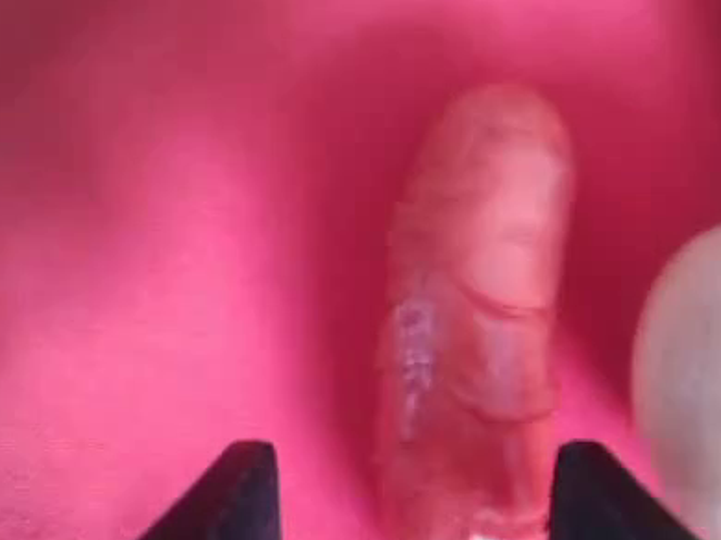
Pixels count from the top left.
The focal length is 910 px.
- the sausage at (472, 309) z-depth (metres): 0.136
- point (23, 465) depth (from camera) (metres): 0.168
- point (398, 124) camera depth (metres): 0.153
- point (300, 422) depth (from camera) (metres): 0.159
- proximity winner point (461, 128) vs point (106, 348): point (461, 128)
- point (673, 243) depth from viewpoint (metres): 0.147
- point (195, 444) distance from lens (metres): 0.163
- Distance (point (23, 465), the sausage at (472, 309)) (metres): 0.088
